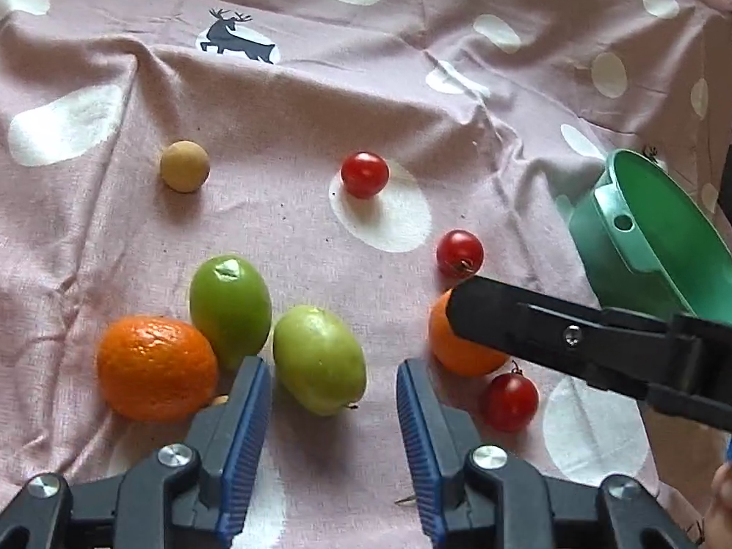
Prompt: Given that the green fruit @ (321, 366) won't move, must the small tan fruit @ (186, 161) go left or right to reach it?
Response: right

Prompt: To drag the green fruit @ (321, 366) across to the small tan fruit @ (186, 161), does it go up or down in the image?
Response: up

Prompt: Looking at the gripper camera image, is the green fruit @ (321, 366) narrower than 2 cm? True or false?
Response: False

